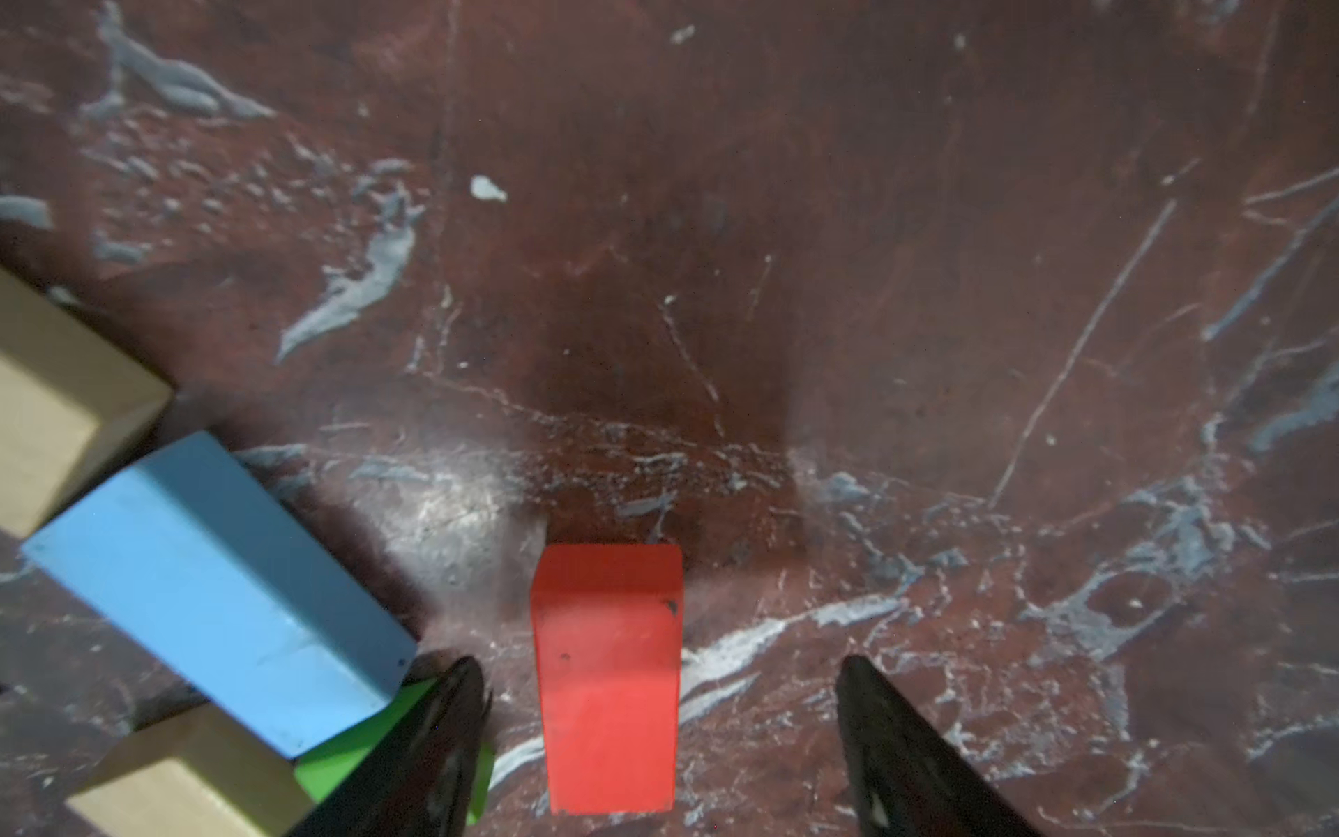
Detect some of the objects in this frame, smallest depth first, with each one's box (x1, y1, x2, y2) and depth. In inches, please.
blue block: [22, 432, 416, 757]; 3.2 in
red block: [531, 545, 683, 814]; 3.6 in
green block: [294, 681, 435, 804]; 4.0 in
beige wooden block: [66, 704, 312, 837]; 4.0 in

